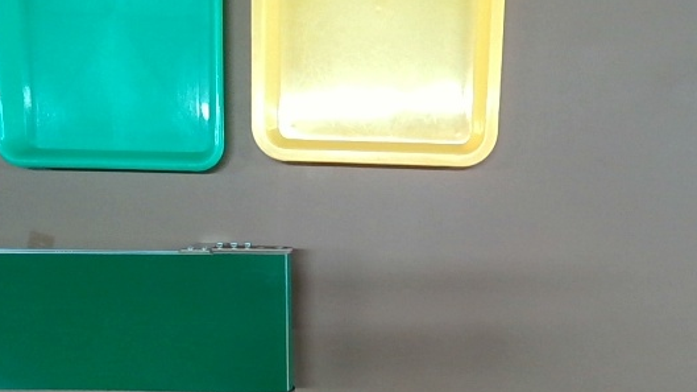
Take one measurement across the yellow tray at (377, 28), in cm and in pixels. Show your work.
True span ≈ 26.3 cm
Opposite edges: (253, 44), (501, 44)
Span in pixels = 501 − 253 = 248 px
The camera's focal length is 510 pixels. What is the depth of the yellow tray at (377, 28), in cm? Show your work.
Distance from the camera = focal length × true span / span in pixels = 510 × 26.3 / 248 = 54.1 cm
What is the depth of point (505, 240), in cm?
58.9
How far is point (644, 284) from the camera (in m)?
0.595
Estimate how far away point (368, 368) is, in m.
0.609
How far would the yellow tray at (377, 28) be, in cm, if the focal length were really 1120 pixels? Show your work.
Distance from the camera = focal length × true span / span in pixels = 1120 × 26.3 / 248 = 118.8 cm
